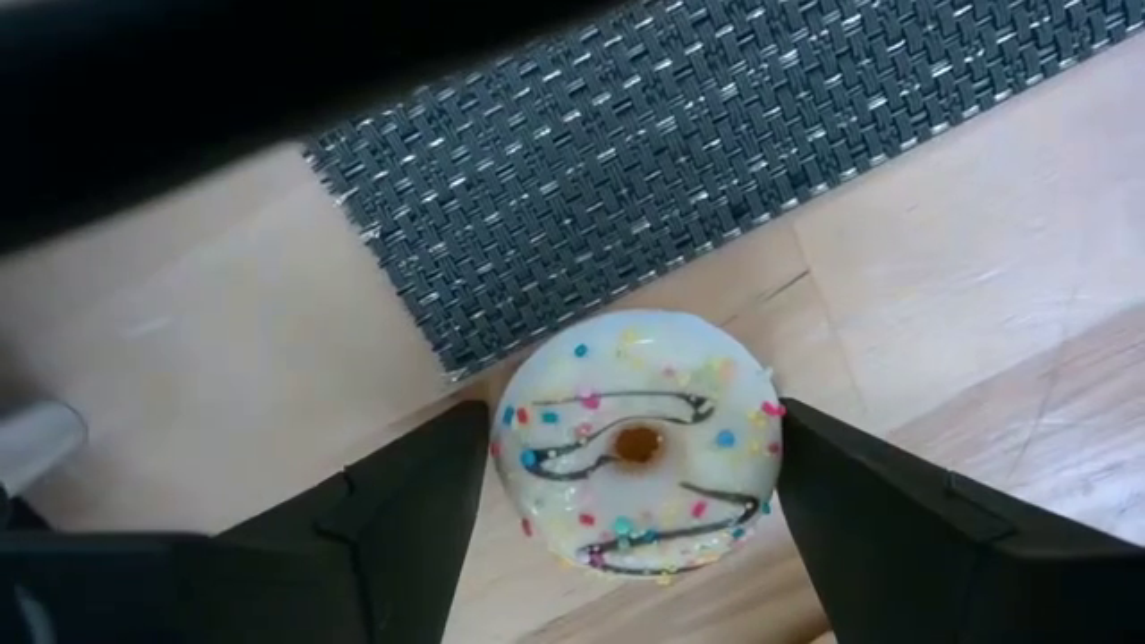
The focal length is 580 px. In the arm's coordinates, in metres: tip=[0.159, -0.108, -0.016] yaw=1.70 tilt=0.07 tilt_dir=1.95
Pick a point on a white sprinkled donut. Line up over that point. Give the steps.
White sprinkled donut: pixel (639, 467)
Where the gripper would land: (629, 428)
Offset right in the picture: about -0.001 m
Offset up in the picture: about 0.003 m
Picture right, in the arm's axes = (cos(yaw), sin(yaw)) = (cos(1.70), sin(1.70)) = (-0.129, 0.992)
Picture up, in the arm's axes = (-sin(yaw), cos(yaw)) = (-0.992, -0.129)
Move = offset right * picture right + offset up * picture up = -0.001 * (-0.129, 0.992) + 0.003 * (-0.992, -0.129) = (-0.003, -0.001) m
Target = tip + move = (0.159, -0.108) + (-0.003, -0.001) = (0.156, -0.109) m
Distance to move = sqrt((-0.003)^2 + (-0.001)^2) = 0.003 m
Lined up before the move (within 0.02 m)? 0.003 < 0.02, so yes
